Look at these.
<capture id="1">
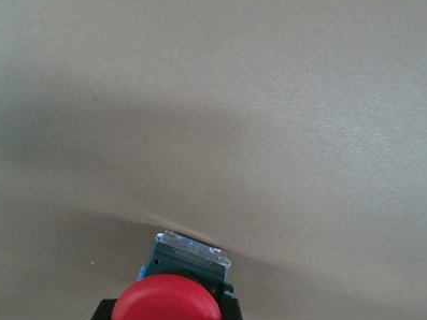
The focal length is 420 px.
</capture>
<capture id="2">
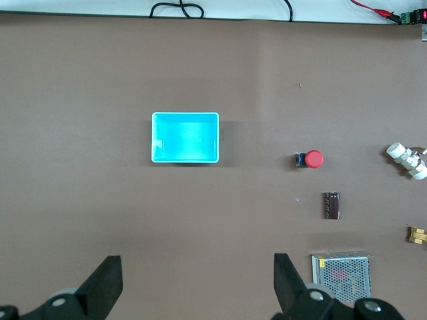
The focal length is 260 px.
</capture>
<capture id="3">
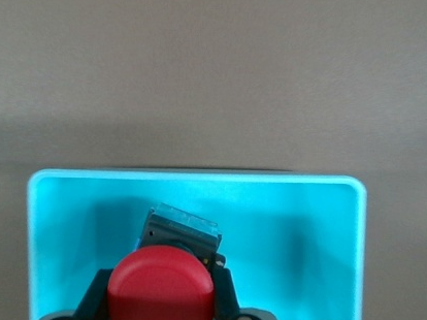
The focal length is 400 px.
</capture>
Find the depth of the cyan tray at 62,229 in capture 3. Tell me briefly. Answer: Looks like 20.4cm.
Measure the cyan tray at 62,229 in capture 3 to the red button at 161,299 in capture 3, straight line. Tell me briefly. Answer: approx 8.9cm
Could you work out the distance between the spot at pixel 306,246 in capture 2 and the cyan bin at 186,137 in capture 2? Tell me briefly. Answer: About 39.1cm apart.
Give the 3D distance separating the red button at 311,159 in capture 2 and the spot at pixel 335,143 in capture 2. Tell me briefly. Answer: Roughly 11.7cm in a straight line.
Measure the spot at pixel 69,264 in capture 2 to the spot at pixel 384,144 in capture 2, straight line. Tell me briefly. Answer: roughly 82.2cm
